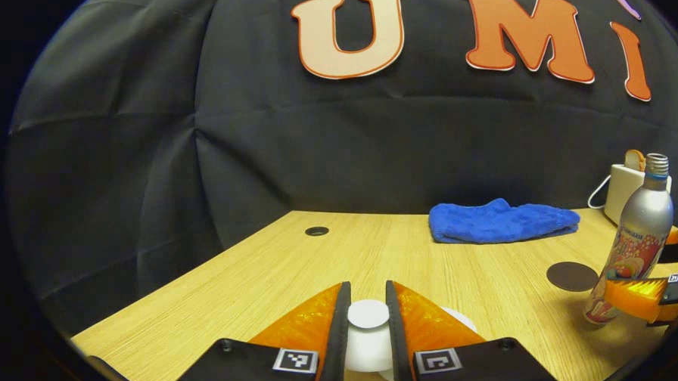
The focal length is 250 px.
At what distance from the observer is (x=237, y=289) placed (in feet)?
1.031

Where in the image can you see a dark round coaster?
(572, 276)

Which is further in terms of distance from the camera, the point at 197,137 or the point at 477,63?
the point at 197,137

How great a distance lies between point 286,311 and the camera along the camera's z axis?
271 mm

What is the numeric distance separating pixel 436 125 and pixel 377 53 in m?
0.237

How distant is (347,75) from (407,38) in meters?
0.175

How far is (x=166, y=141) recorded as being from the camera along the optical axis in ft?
1.674

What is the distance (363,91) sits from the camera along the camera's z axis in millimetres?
515

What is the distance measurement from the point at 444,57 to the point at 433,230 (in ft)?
1.423

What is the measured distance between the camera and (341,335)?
0.088 meters

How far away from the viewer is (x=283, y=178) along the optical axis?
65.0cm

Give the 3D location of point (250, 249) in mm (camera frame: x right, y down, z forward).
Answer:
(-186, 139, 471)

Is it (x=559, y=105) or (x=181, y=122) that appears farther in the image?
(x=181, y=122)

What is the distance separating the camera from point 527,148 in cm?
43.0

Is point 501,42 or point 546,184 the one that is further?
point 546,184

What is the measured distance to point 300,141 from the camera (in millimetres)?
600

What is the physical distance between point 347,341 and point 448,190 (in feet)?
1.743

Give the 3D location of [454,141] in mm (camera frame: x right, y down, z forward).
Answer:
(261, -126, 496)
